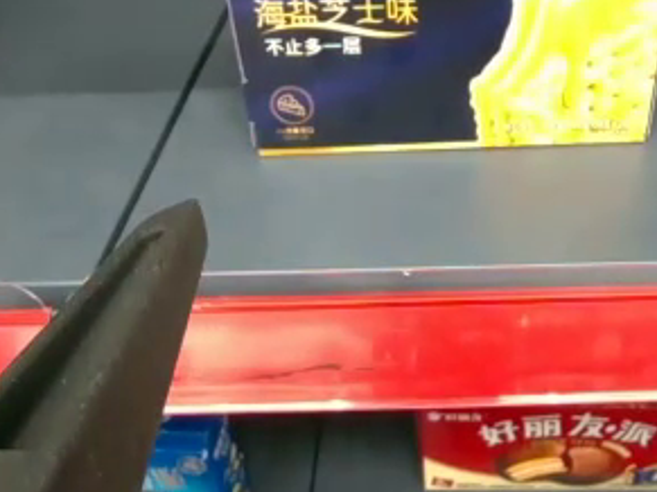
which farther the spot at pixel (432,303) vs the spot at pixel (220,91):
the spot at pixel (220,91)
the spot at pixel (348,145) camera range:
33.1 cm
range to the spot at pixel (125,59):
41.7 cm
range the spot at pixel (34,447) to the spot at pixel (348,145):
26.1 cm
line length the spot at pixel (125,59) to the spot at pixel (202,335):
21.1 cm
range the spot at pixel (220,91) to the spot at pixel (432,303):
18.3 cm
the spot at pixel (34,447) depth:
8.1 cm
